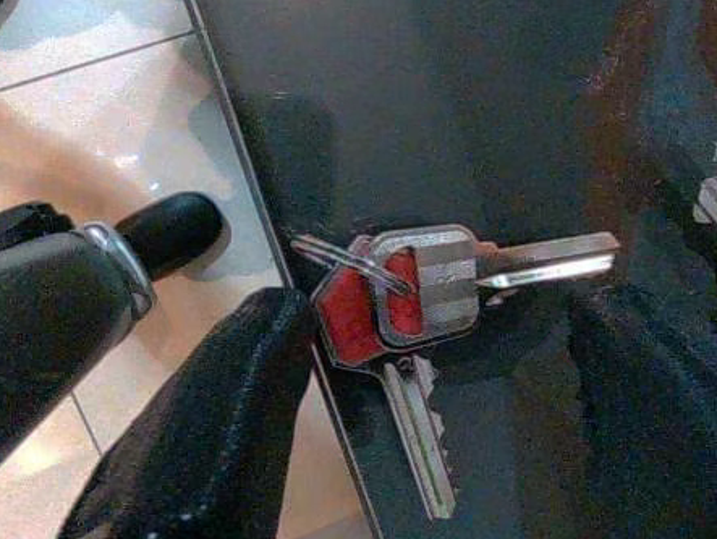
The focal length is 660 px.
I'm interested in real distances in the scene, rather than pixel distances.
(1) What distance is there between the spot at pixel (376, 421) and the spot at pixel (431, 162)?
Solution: Straight line: 49 mm.
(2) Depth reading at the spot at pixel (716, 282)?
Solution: Its depth is about 119 mm.
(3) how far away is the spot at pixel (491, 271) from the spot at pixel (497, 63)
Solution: 38 mm
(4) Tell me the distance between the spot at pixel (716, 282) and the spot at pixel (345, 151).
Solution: The distance is about 73 mm.
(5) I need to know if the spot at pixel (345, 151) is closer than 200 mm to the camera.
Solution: yep
